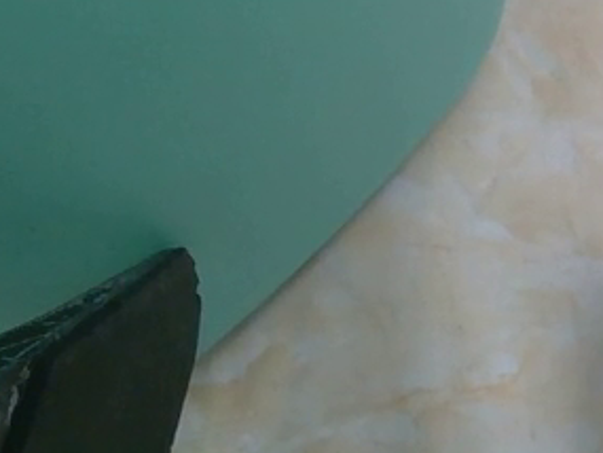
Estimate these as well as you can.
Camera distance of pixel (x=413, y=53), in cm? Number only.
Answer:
18.8
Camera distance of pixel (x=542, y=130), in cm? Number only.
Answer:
22.0
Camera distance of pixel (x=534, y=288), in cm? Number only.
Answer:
20.4
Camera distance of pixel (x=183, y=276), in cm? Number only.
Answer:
14.6
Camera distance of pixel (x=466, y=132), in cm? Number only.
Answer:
22.4
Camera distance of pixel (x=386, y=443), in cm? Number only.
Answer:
19.7
